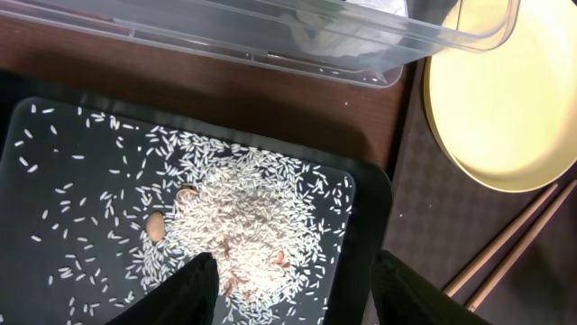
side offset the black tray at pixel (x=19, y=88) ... left 17 cm
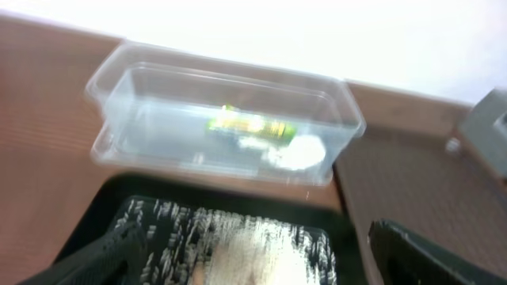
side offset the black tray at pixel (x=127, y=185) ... left 14 cm
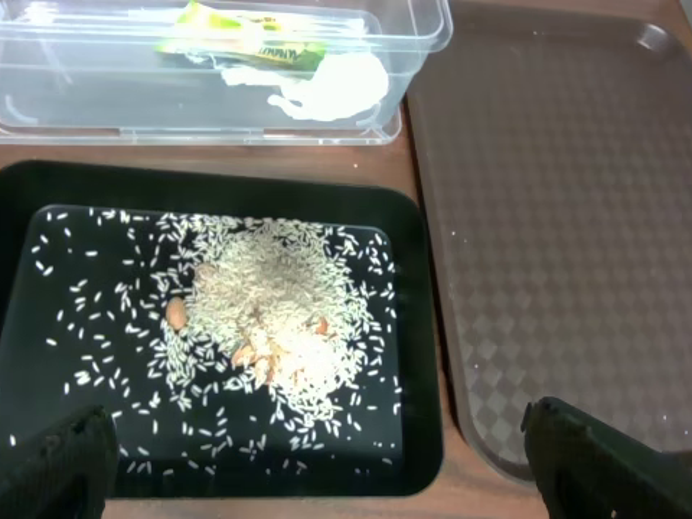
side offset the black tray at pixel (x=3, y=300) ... left 19 cm
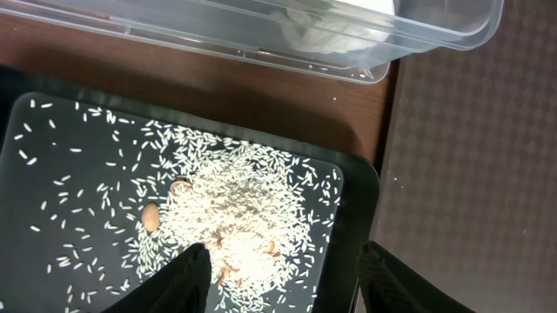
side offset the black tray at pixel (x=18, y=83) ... left 16 cm
